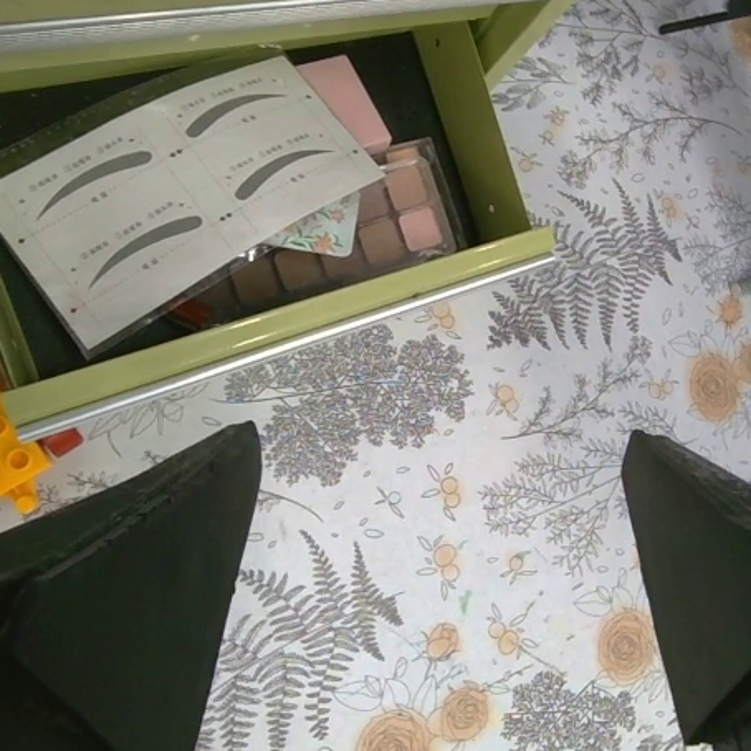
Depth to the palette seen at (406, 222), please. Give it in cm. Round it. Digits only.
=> 35
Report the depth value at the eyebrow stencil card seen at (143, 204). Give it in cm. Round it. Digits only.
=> 29
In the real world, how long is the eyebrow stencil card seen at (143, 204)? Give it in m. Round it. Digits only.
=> 0.15
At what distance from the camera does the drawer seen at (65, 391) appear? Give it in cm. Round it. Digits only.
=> 26
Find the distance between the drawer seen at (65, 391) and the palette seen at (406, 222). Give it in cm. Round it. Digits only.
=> 17
